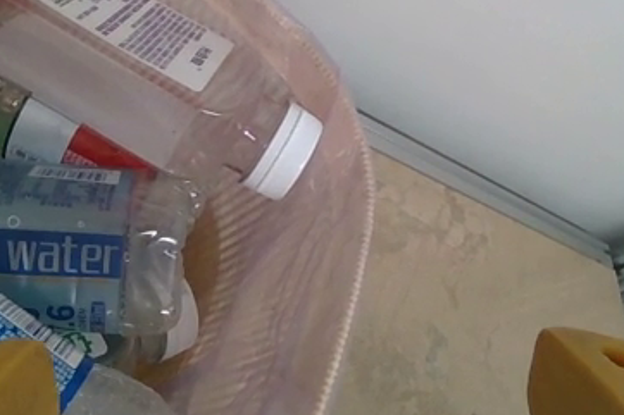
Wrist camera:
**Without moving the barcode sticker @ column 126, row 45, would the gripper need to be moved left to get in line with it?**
yes

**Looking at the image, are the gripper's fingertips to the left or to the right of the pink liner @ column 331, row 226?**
left

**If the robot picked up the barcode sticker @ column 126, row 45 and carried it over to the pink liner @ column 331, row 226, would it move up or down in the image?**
down

